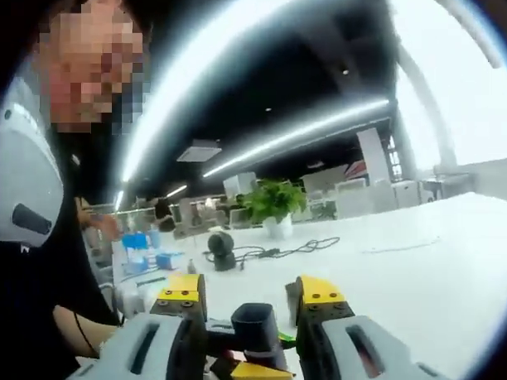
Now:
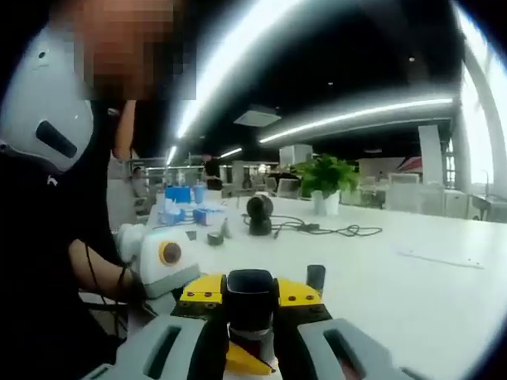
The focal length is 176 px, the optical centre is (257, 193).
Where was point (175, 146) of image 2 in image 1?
[121, 191]
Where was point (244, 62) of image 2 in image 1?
[184, 98]
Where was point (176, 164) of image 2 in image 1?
[125, 209]
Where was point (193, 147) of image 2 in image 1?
[139, 190]
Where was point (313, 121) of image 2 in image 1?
[253, 148]
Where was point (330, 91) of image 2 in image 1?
[269, 116]
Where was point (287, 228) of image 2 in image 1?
[250, 258]
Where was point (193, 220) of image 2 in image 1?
[157, 266]
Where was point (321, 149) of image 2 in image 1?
[264, 173]
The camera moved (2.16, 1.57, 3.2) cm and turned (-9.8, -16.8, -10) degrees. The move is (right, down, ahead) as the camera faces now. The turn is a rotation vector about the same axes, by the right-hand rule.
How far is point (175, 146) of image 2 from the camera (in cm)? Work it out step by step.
Same point in image 1: (121, 191)
Lens distortion: too large to triangulate
Depth by eye ≈ 493.0 cm
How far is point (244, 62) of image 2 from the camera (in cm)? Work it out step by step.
Same point in image 1: (184, 98)
Lens distortion: too large to triangulate
Depth by eye ≈ 200.5 cm
